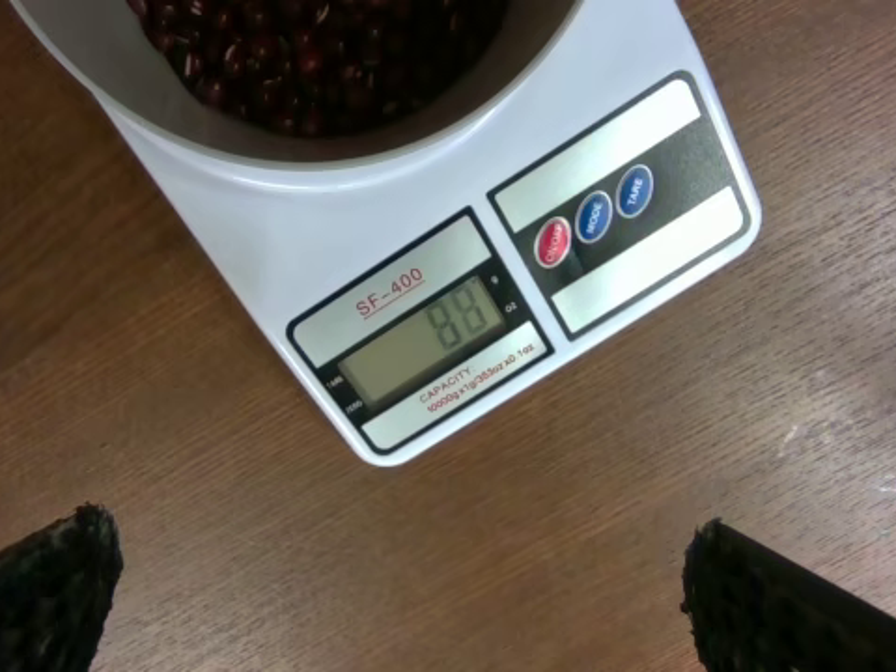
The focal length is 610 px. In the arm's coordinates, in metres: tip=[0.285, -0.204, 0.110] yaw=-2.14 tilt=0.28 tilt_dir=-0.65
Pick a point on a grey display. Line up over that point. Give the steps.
Grey display: at (443, 346)
Going straight down, the gripper lands at: (404, 386)
Error right in the picture ≈ 0.013 m
Error up in the picture ≈ 0.013 m
Picture right, in the arm's axes = (cos(yaw), sin(yaw)) = (cos(-2.14), sin(-2.14)) = (-0.539, -0.842)
Picture up, in the arm's axes = (-sin(yaw), cos(yaw)) = (0.842, -0.539)
Move = error right × picture right + error up × picture up = 0.013 × (-0.539, -0.842) + 0.013 × (0.842, -0.539) = (0.004, -0.018) m
Target = tip + move = (0.285, -0.204) + (0.004, -0.018) = (0.289, -0.222) m
Length of the move = √(0.004² + (-0.018)²) = 0.018 m
Lined up already (within 0.02 m)? 0.018 < 0.02, so yes
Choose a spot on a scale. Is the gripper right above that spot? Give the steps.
Scale: at (637, 280)
Going straight down, the gripper lands at: (404, 386)
Error right in the picture ≈ 0.074 m
Error up in the picture ≈ 0.034 m
Picture right, in the arm's axes = (cos(yaw), sin(yaw)) = (cos(-2.14), sin(-2.14)) = (-0.539, -0.842)
Picture up, in the arm's axes = (-sin(yaw), cos(yaw)) = (0.842, -0.539)
Move = error right × picture right + error up × picture up = 0.074 × (-0.539, -0.842) + 0.034 × (0.842, -0.539) = (-0.011, -0.081) m
Target = tip + move = (0.285, -0.204) + (-0.011, -0.081) = (0.274, -0.285) m
Length of the move = √((-0.011)² + (-0.081)²) = 0.082 m
Lined up (within 0.02 m)? 0.082 ≥ 0.02, so no
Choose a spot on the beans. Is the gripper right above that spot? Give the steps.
Beans: at (301, 55)
Going straight down, the gripper lands at: (404, 386)
Error right in the picture ≈ -0.025 m
Error up in the picture ≈ 0.092 m
Picture right, in the arm's axes = (cos(yaw), sin(yaw)) = (cos(-2.14), sin(-2.14)) = (-0.539, -0.842)
Picture up, in the arm's axes = (-sin(yaw), cos(yaw)) = (0.842, -0.539)
Move = error right × picture right + error up × picture up = -0.025 × (-0.539, -0.842) + 0.092 × (0.842, -0.539) = (0.091, -0.029) m
Target = tip + move = (0.285, -0.204) + (0.091, -0.029) = (0.376, -0.233) m
Length of the move = √(0.091² + (-0.029)²) = 0.096 m
Lined up (within 0.02 m)? 0.096 ≥ 0.02, so no
